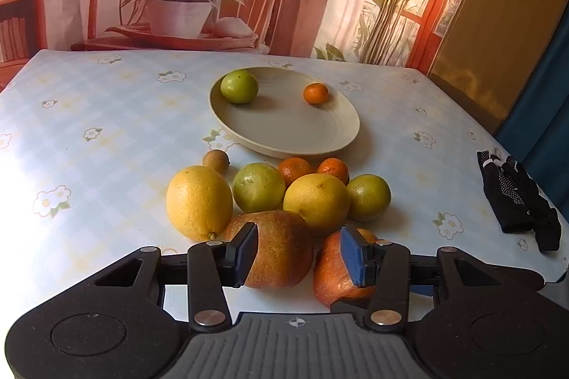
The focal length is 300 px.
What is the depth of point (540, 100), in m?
0.64
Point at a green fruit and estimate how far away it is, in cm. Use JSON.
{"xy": [240, 87], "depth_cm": 36.3}
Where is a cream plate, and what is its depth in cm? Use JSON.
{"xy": [278, 124], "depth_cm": 37.7}
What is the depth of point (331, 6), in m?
0.63
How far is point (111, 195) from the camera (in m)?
0.24
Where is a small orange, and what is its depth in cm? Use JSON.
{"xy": [333, 163], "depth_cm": 29.5}
